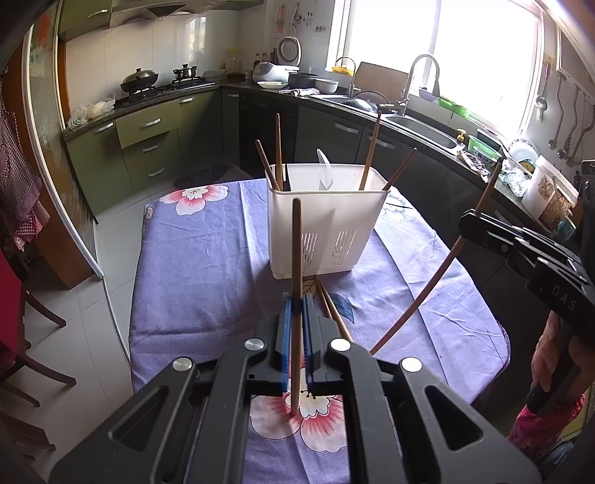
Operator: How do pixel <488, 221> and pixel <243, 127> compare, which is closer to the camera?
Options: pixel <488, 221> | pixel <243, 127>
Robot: pixel <488, 221>
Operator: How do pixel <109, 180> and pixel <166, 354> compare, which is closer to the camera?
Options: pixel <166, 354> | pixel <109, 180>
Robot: pixel <166, 354>
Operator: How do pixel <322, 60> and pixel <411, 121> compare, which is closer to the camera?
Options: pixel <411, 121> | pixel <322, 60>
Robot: pixel <411, 121>
